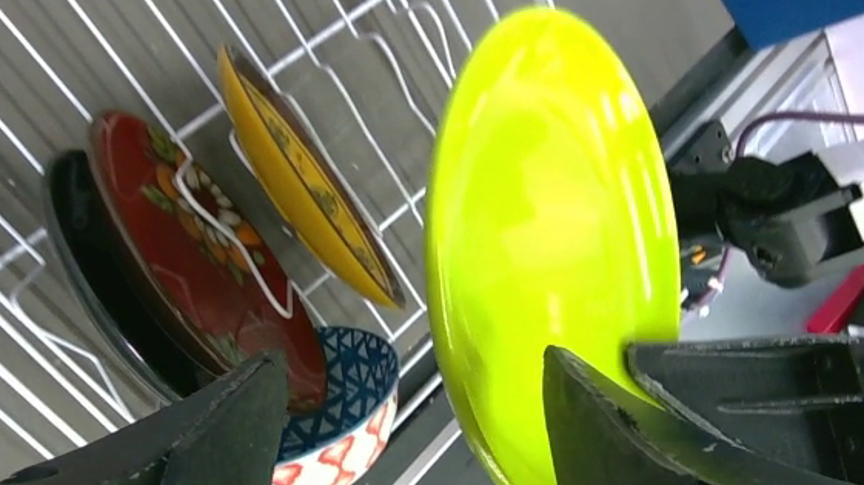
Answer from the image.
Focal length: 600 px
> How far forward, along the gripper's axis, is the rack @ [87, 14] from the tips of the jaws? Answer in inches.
8.4 inches
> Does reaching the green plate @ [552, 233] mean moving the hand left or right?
right
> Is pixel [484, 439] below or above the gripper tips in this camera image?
below
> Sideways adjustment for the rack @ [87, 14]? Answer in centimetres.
16.5 centimetres left
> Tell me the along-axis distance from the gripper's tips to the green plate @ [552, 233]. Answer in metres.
0.063 metres
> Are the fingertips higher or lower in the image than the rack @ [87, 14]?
lower
